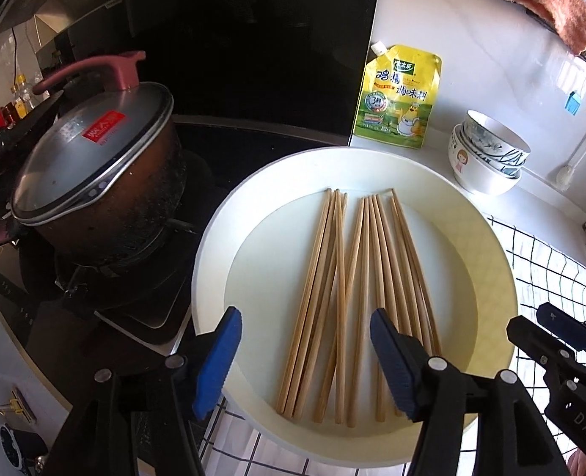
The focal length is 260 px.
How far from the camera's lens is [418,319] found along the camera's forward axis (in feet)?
0.694

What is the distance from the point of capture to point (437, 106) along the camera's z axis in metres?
0.347

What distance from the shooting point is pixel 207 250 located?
194 mm

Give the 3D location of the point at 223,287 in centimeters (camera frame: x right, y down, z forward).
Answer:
(-6.3, 4.5, 22.5)

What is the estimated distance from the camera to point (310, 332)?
208 mm

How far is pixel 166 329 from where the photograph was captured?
0.225 m

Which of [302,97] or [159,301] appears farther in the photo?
[302,97]

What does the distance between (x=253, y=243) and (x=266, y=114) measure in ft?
0.805

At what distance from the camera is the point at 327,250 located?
254 millimetres

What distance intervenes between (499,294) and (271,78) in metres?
0.400

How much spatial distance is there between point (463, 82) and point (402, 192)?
0.816 feet

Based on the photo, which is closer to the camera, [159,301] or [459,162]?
[159,301]

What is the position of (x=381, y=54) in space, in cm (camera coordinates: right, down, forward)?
(12.9, -27.9, 30.3)

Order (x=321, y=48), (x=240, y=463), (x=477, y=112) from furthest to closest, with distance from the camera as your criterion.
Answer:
(x=477, y=112)
(x=321, y=48)
(x=240, y=463)

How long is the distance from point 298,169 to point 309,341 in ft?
0.548

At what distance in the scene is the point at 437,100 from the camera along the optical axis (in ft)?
1.114

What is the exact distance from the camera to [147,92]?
18.6 cm

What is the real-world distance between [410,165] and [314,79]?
7.35 inches

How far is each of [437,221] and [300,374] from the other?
225 mm

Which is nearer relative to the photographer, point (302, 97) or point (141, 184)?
point (141, 184)

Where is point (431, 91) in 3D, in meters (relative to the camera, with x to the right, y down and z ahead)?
(0.217, -0.237, 0.322)

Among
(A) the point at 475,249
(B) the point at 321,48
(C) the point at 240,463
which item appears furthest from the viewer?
(B) the point at 321,48

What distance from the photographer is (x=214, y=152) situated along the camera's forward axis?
0.375 metres
